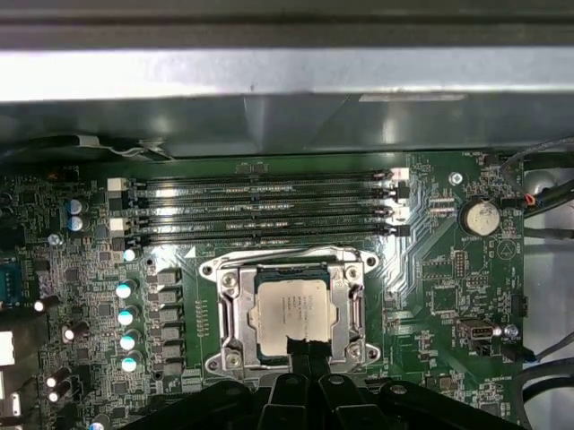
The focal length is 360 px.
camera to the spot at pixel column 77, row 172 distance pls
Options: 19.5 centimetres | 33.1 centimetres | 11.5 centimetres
19.5 centimetres
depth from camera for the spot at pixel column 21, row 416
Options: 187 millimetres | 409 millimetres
187 millimetres
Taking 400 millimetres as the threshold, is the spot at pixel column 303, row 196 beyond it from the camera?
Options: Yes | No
No
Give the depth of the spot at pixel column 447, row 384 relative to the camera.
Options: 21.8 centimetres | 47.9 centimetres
21.8 centimetres
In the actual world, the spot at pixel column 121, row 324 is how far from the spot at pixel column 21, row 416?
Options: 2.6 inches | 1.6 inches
2.6 inches
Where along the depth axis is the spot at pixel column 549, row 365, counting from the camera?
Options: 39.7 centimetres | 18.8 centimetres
18.8 centimetres
